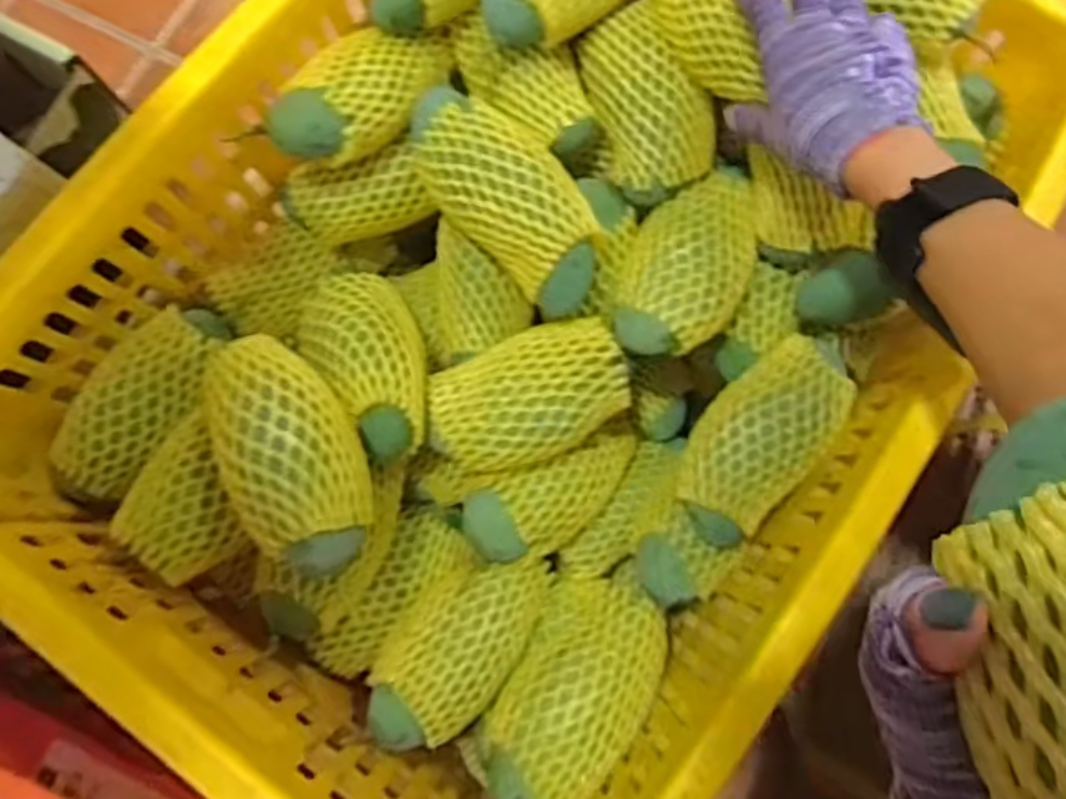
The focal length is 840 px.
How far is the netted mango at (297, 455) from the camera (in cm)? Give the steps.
Edge pixels: (236, 338), (336, 573)
Physical size ≈ 13.5 cm
Apparent size = sqrt((336 - 236)^2 + (573 - 338)^2) = 255 px
Distance from the camera = focal length * physical size / apparent size = 840 * 13.5 / 255 = 44.5 cm
